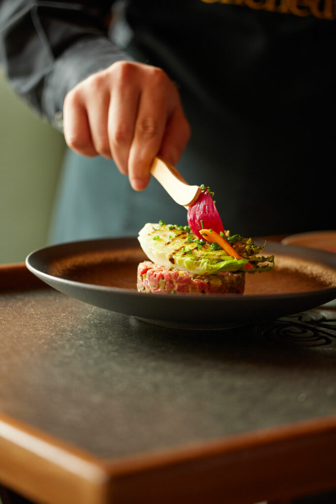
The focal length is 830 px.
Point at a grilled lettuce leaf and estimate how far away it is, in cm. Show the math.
Pixel: (197, 251)
Edges: (138, 238), (273, 265)
Apparent size = √((273 - 138)² + (265 - 238)²) = 138 px
Actual size ≈ 10.6 cm
Depth = focal length · actual size / apparent size = 830 · 10.6 / 138 = 63.8 cm
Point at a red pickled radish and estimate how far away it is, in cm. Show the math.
Pixel: (204, 215)
Edges: (201, 191), (201, 237)
Apparent size = 237 - 191 = 46 px
Actual size ≈ 3.7 cm
Depth = focal length · actual size / apparent size = 830 · 3.7 / 46 = 66.8 cm
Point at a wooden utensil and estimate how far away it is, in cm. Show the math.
Pixel: (174, 183)
Edges: (152, 162), (194, 202)
Apparent size = √((194 - 152)² + (202 - 162)²) = 58 px
Actual size ≈ 5.0 cm
Depth = focal length · actual size / apparent size = 830 · 5.0 / 58 = 71.6 cm
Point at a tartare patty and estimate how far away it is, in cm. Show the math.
Pixel: (186, 280)
Edges: (138, 277), (244, 285)
Apparent size = √((244 - 138)² + (285 - 277)²) = 106 px
Actual size ≈ 8.0 cm
Depth = focal length · actual size / apparent size = 830 · 8.0 / 106 = 62.6 cm
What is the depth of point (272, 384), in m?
0.525
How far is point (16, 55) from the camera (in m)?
1.009
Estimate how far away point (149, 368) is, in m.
0.539
